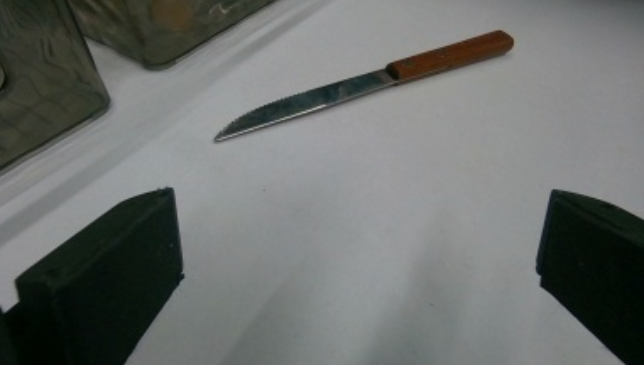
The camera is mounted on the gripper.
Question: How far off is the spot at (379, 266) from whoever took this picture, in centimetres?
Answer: 14.6 cm.

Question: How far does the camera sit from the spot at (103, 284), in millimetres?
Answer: 64 mm.

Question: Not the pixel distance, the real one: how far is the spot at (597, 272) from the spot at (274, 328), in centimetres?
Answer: 9.7 cm.

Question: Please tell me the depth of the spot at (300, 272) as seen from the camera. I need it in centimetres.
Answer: 14.2 cm.

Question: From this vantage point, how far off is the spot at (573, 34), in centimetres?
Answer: 28.2 cm.

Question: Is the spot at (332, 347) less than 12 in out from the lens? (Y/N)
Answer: Y.

